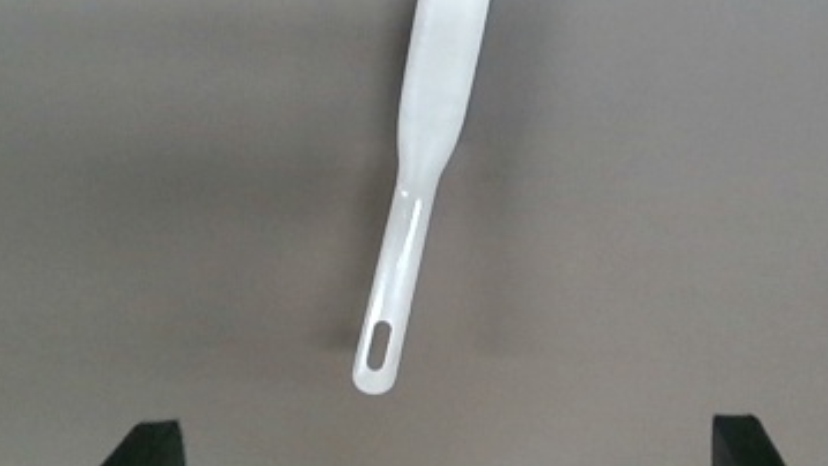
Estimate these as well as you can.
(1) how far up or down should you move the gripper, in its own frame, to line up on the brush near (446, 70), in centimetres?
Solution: It's 4.1 cm up in the gripper's frame.
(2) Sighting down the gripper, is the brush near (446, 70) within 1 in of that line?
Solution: no
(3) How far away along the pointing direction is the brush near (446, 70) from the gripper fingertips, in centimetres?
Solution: Around 34.9 cm forward.
